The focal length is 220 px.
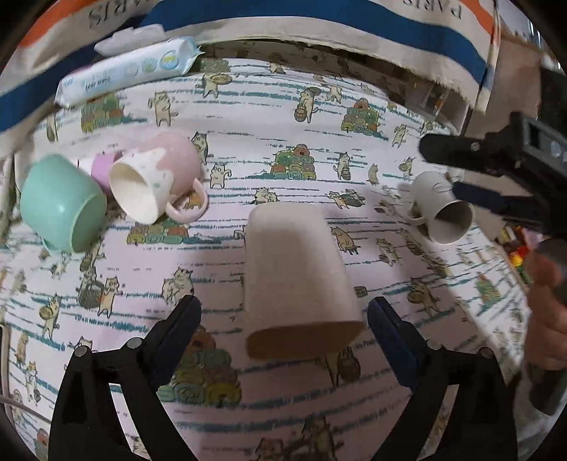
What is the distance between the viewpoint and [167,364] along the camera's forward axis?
0.07 metres

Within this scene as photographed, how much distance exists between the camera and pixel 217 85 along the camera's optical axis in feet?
0.72

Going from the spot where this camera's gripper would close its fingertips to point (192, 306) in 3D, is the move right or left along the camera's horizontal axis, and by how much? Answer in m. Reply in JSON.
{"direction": "left", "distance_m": 0.045}

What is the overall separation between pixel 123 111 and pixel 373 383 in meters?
0.41

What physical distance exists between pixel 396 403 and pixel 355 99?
37.5 centimetres

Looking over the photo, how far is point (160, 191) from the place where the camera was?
186 mm

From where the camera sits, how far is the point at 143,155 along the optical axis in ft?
0.57

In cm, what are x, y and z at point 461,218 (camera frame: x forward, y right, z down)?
(27.0, 29.8, -3.1)

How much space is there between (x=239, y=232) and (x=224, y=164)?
13.7cm

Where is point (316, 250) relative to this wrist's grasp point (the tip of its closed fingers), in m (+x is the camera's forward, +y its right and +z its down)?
(0.002, 0.021, -0.027)

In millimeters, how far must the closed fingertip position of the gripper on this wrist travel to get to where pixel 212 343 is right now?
69

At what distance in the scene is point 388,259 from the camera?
0.23m

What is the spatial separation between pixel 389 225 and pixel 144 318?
0.31m

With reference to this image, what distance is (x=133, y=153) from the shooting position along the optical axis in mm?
172

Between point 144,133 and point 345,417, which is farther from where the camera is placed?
point 144,133

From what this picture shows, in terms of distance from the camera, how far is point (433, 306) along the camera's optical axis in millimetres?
188

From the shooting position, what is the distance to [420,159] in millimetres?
381

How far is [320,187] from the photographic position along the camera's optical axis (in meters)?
0.33

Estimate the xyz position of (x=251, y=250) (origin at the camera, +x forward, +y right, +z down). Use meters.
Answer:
(0.138, -0.019, 0.009)

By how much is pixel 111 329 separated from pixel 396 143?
492mm

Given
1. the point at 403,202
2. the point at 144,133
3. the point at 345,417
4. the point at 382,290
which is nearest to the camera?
the point at 345,417

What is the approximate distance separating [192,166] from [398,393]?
307mm

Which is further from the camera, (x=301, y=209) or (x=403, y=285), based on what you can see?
(x=403, y=285)

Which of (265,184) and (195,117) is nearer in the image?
(195,117)

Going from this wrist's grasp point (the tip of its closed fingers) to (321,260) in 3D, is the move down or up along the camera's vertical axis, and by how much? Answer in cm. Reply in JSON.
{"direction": "up", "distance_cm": 2.1}

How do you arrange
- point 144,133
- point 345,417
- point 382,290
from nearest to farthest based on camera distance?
point 345,417 → point 382,290 → point 144,133

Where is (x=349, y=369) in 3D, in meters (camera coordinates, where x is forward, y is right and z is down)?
(0.139, 0.051, 0.102)
